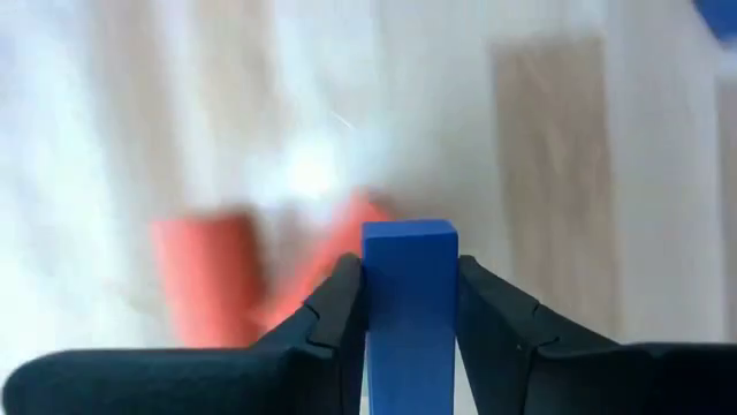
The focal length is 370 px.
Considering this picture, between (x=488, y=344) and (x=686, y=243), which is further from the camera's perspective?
(x=686, y=243)

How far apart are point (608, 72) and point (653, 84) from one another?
0.75 inches

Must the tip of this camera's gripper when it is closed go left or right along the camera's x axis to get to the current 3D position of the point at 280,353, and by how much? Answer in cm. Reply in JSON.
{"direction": "left", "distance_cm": 1.9}

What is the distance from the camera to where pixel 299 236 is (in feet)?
0.532

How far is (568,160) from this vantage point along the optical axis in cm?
15.5

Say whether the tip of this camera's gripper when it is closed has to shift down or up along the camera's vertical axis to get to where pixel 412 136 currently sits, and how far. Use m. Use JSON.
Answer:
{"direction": "up", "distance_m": 0.050}

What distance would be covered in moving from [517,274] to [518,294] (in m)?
0.089

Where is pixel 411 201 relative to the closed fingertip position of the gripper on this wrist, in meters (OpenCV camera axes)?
(0.007, -0.023, 0.050)

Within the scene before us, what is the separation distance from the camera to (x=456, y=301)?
0.092 m

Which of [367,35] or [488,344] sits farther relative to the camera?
[367,35]

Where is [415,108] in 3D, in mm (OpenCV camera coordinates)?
(18, -42, 155)

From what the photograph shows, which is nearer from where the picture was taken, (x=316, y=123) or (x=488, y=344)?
(x=488, y=344)

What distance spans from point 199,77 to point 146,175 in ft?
0.159

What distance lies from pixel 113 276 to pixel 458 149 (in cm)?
16.3

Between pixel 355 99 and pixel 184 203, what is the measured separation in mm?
87

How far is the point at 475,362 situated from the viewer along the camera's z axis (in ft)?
0.267

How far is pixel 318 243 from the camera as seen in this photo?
16.2 cm

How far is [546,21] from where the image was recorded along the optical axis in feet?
0.490

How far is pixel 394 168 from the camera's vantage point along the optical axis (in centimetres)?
15.8

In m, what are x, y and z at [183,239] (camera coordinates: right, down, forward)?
(-0.070, 0.010, 0.137)

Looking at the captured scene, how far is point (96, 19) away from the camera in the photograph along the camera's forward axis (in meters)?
0.155

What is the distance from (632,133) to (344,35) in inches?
4.95

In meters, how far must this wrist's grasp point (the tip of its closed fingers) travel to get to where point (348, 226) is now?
0.057

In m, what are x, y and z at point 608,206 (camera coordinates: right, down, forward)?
(0.100, -0.002, 0.157)

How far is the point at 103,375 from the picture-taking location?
0.035 m
